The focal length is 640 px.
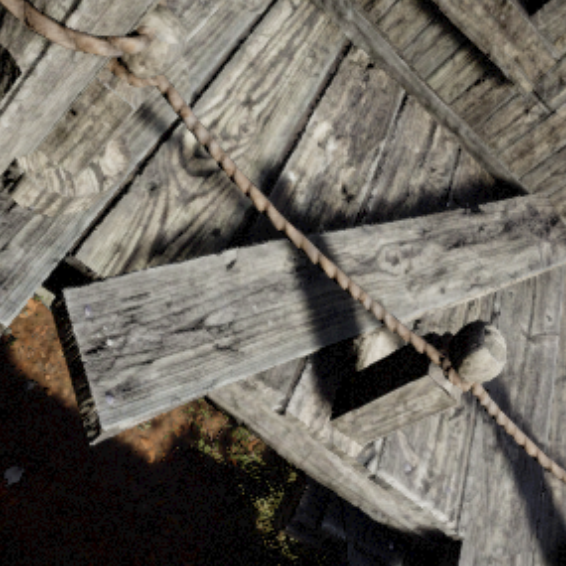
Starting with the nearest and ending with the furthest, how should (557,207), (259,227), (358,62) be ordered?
(259,227) < (358,62) < (557,207)

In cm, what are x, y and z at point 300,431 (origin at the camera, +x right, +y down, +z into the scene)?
(8, 59, 276)

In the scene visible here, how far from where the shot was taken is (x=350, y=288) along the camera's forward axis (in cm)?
228

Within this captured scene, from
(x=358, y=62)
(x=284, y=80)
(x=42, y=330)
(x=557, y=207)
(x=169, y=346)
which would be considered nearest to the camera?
(x=169, y=346)

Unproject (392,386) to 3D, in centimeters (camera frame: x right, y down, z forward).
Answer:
(42, 37, 251)

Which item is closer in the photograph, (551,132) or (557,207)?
(551,132)

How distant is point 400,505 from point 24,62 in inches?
93.2

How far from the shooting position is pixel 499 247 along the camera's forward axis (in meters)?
3.72

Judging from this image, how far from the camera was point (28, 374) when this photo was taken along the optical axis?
14.8 feet

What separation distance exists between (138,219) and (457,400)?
1.38 meters

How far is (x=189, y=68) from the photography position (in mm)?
2873

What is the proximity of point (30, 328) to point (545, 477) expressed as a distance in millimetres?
3387

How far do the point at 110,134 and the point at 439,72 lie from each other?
254cm

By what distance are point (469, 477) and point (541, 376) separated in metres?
0.91

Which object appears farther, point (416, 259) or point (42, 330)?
point (42, 330)

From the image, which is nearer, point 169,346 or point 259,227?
point 169,346

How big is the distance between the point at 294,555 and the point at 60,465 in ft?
6.09

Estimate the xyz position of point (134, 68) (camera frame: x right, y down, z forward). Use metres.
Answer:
(-0.44, -0.64, 1.83)

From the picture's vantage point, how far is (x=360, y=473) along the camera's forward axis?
288 cm

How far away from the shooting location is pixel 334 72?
3549 mm

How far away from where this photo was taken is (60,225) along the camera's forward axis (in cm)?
226

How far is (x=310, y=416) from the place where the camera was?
2.70m

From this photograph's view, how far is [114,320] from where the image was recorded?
7.45 ft
